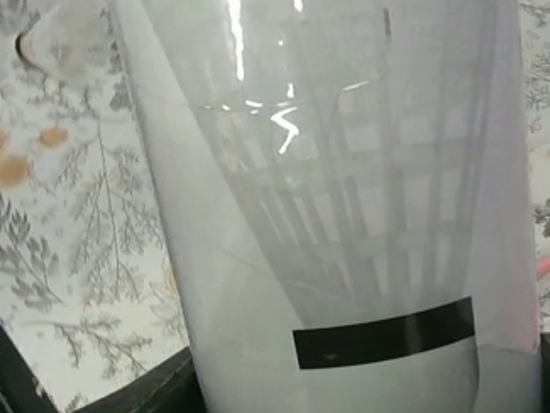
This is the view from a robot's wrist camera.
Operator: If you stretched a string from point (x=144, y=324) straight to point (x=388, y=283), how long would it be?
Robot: 36 cm
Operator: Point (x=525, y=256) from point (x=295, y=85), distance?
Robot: 4 cm
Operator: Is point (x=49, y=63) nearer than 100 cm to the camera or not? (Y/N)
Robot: Y
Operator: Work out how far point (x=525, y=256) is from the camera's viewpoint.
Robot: 10 cm
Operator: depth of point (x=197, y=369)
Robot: 11 cm
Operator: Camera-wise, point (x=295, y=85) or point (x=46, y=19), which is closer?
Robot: point (x=295, y=85)
